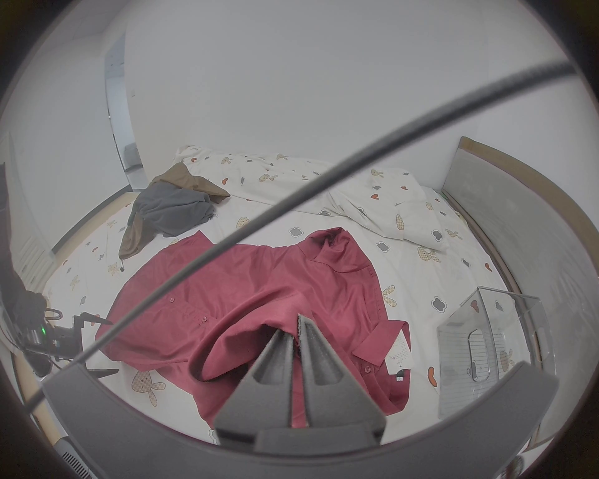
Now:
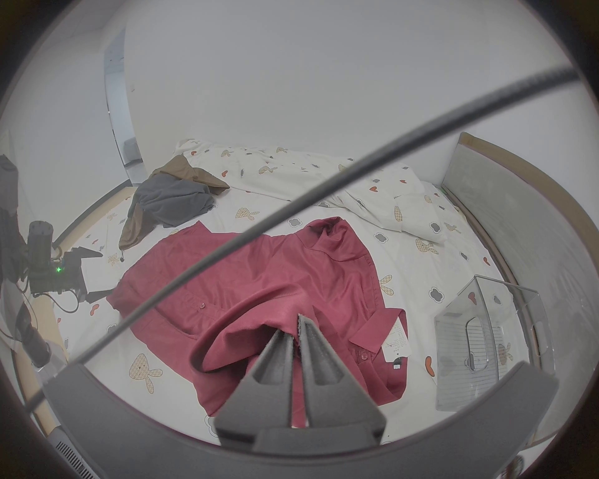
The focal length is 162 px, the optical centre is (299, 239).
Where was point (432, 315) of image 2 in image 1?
[435, 325]
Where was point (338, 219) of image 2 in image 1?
[340, 230]
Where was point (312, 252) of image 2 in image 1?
[314, 264]
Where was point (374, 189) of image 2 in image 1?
[376, 196]
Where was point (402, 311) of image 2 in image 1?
[405, 323]
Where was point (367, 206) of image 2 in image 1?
[369, 214]
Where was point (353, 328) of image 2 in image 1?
[356, 341]
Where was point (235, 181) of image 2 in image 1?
[235, 189]
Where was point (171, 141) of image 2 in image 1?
[171, 147]
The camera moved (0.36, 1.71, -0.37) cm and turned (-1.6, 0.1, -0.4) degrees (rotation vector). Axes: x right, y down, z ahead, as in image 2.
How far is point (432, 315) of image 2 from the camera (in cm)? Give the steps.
In image 1: (435, 325)
Lens distortion: too large to triangulate
Depth ≈ 28.4 cm
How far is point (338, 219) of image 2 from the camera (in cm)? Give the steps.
In image 1: (340, 230)
Lens distortion: small
With the camera's turn undone = (340, 230) rotated by (1.6, -0.1, 0.4) degrees = (340, 226)
Disparity in y = 226 - 219 = 7 px, too small to triangulate
Depth ≈ 41.7 cm
